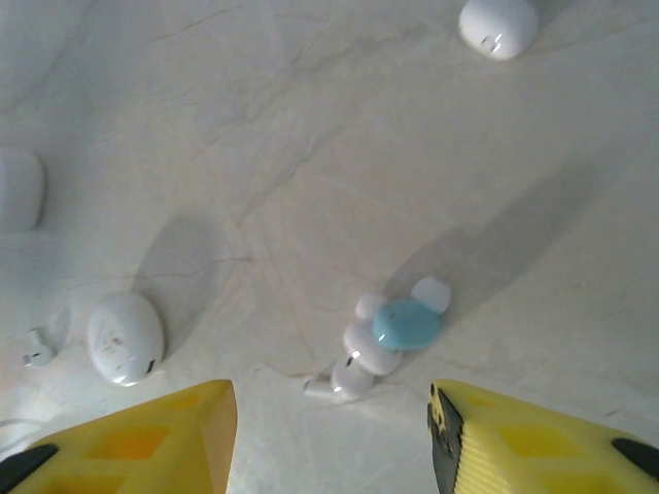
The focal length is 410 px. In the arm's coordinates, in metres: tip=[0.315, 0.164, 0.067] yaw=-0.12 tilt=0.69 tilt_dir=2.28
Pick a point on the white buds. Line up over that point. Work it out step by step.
White buds: pixel (366, 349)
Going straight down, the gripper lands at: (401, 354)
Gap right in the image ≈ -0.012 m
Gap up in the image ≈ 0.001 m
Image right, in the arm's axes = (cos(yaw), sin(yaw)) = (cos(-0.12), sin(-0.12)) = (0.993, -0.120)
Image up, in the arm's axes = (-sin(yaw), cos(yaw)) = (0.120, 0.993)
Move = gap right · image right + gap up · image up = -0.012 · (0.993, -0.120) + 0.001 · (0.120, 0.993) = (-0.012, 0.002) m
Target = tip + move = (0.315, 0.164) + (-0.012, 0.002) = (0.303, 0.166) m
Distance to move = √((-0.012)² + 0.002²) = 0.012 m
Lined up to begin with (within 0.02 m)? 0.012 < 0.02, so yes
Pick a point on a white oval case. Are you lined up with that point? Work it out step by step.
White oval case: pixel (126, 338)
Going straight down, the gripper lands at: (401, 354)
Gap right in the image ≈ -0.141 m
Gap up in the image ≈ -0.010 m, ignoring height (the point only appears above the landing spot because of the viewpoint)
Image right, in the arm's axes = (cos(yaw), sin(yaw)) = (cos(-0.12), sin(-0.12)) = (0.993, -0.120)
Image up, in the arm's axes = (-sin(yaw), cos(yaw)) = (0.120, 0.993)
Move = gap right · image right + gap up · image up = -0.141 · (0.993, -0.120) + (-0.010) · (0.120, 0.993) = (-0.141, 0.007) m
Target = tip + move = (0.315, 0.164) + (-0.141, 0.007) = (0.174, 0.171) m
Distance to move = √((-0.141)² + 0.007²) = 0.141 m
Lined up (within 0.02 m)? 0.141 ≥ 0.02, so no
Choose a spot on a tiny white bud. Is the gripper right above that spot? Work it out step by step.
Tiny white bud: pixel (38, 355)
Going straight down, the gripper lands at: (401, 354)
Gap right in the image ≈ -0.272 m
Gap up in the image ≈ -0.041 m
Image right, in the arm's axes = (cos(yaw), sin(yaw)) = (cos(-0.12), sin(-0.12)) = (0.993, -0.120)
Image up, in the arm's axes = (-sin(yaw), cos(yaw)) = (0.120, 0.993)
Move = gap right · image right + gap up · image up = -0.272 · (0.993, -0.120) + (-0.041) · (0.120, 0.993) = (-0.275, -0.008) m
Target = tip + move = (0.315, 0.164) + (-0.275, -0.008) = (0.040, 0.156) m
Distance to move = √((-0.275)² + (-0.008)²) = 0.275 m
Lined up (within 0.02 m)? 0.275 ≥ 0.02, so no
